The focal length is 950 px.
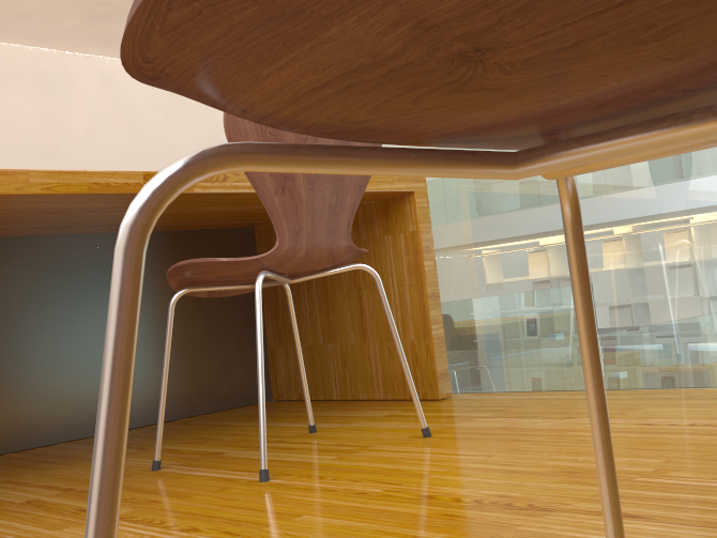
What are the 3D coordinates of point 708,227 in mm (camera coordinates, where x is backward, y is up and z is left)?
(-2110, 94, -787)

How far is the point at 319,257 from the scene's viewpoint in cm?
183

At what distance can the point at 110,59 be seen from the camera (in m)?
9.04

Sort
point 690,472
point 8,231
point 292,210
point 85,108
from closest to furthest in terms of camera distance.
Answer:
point 690,472
point 292,210
point 8,231
point 85,108

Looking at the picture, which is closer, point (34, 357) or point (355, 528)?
point (355, 528)

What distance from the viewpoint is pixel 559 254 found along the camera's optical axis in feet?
7.79

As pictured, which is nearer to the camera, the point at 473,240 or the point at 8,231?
the point at 8,231

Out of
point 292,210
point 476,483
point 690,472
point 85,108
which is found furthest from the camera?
point 85,108

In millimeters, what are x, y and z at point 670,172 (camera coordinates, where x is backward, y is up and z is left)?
(-2164, 222, -719)

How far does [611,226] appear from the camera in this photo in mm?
2271

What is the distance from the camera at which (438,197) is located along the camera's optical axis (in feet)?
8.61

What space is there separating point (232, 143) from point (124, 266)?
64 mm

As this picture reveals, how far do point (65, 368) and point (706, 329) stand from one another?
1648 millimetres

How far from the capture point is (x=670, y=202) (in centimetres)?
217

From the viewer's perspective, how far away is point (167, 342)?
192 centimetres

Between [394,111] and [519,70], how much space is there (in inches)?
2.1

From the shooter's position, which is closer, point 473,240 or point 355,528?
point 355,528

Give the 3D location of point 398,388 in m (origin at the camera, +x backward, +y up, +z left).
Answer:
(-2.62, -0.33, -0.11)

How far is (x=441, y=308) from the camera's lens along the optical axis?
100 inches

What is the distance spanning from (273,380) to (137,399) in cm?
47

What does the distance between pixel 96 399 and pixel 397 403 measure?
83 centimetres

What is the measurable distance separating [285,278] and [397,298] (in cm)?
80

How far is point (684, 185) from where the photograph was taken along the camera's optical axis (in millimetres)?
2142
